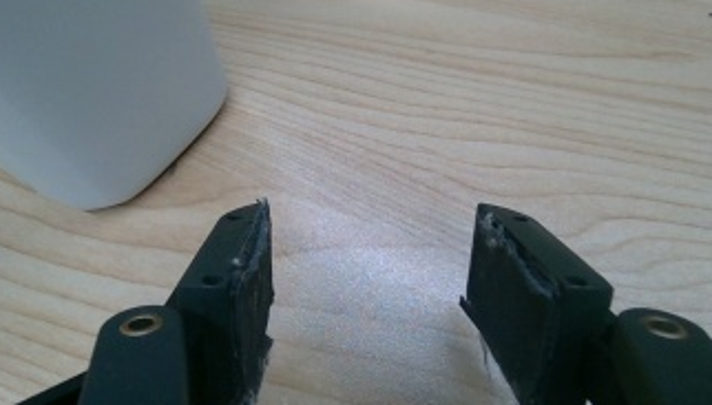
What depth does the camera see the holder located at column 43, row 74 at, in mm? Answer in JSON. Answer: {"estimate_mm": 101}
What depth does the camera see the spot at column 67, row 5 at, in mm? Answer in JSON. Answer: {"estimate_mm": 98}
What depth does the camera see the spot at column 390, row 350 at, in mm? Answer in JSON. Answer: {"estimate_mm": 116}
